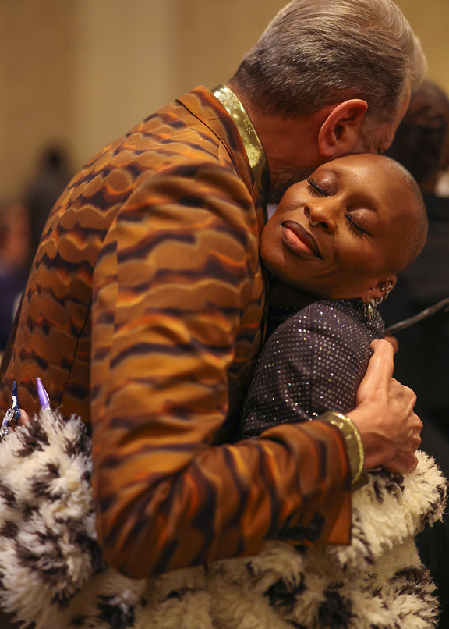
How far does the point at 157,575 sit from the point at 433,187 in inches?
60.4

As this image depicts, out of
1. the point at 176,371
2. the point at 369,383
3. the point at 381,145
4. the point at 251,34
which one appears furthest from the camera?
the point at 251,34

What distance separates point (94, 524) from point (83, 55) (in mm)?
6723

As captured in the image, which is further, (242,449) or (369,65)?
(369,65)

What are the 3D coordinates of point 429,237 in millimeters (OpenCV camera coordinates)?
(603, -226, 1970)

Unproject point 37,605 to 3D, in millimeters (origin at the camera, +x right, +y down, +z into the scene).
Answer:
(-272, 423, 984)

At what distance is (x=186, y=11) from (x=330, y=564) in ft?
20.6

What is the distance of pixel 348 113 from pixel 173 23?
567 centimetres

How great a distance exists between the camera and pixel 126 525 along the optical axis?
816mm

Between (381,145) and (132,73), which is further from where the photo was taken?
(132,73)

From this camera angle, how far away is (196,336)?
861 mm

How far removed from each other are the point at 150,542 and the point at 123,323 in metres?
0.27

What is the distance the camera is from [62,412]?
3.68 ft

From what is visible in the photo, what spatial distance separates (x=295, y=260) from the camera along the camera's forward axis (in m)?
1.20

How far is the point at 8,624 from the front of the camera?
1.17 meters

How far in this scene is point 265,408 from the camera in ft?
3.61

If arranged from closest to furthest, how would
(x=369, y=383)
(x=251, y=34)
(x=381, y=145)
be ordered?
(x=369, y=383), (x=381, y=145), (x=251, y=34)

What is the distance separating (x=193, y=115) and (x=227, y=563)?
29.3 inches

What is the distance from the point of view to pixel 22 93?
298 inches

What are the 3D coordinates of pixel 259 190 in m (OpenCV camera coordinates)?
(0.07, -0.23, 1.25)

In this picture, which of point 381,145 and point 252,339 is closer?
point 252,339

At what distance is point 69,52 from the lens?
7.30 metres

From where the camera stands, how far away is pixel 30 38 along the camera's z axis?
7394mm
